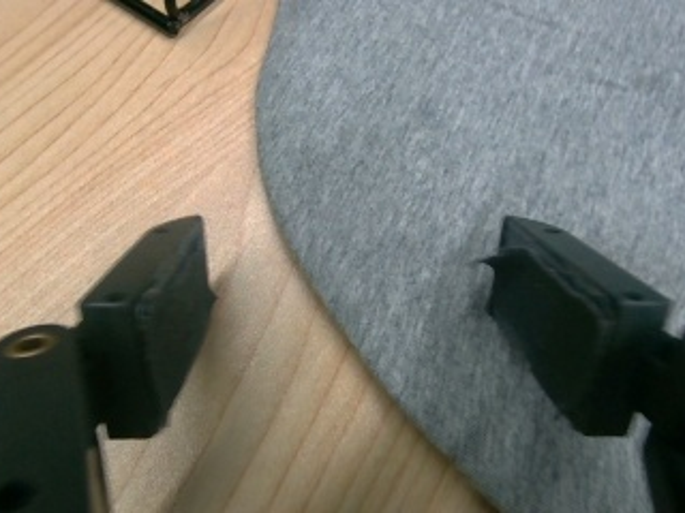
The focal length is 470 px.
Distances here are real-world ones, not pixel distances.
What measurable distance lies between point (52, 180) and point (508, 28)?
12.9 centimetres

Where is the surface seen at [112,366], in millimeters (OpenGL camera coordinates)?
(-33, -16, -65)

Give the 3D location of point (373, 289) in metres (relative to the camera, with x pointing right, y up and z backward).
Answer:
(0.007, -0.008, -0.107)

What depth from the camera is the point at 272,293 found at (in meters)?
0.106

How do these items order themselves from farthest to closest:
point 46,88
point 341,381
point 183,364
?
point 46,88
point 341,381
point 183,364

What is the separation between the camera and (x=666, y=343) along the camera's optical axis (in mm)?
68

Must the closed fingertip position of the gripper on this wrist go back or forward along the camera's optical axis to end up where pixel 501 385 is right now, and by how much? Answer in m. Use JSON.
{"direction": "back", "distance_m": 0.022}

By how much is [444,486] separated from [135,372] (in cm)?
6.3

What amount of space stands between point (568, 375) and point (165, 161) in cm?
10.1

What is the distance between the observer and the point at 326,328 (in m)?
0.104

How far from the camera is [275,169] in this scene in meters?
0.113

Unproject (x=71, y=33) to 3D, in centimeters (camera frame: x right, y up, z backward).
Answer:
(-7.9, 6.6, -13.1)

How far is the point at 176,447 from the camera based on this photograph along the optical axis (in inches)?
3.59

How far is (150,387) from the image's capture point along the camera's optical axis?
0.066 meters

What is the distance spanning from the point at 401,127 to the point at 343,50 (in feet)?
0.097

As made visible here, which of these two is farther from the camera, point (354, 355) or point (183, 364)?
point (354, 355)

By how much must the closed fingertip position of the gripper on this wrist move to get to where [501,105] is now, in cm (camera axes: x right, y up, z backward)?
(3.6, 4.0, -0.6)

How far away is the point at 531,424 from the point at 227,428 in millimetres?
59

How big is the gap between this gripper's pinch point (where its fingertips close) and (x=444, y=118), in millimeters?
41

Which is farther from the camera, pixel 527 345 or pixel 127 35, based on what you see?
pixel 127 35

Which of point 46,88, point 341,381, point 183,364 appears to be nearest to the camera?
point 183,364

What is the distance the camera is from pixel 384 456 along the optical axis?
0.311 feet

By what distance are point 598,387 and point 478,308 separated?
30 millimetres

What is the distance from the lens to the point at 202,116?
0.124m

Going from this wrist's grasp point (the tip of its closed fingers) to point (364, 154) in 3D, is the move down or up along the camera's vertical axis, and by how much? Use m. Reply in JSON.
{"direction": "up", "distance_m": 0.025}

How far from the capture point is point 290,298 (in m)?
0.106
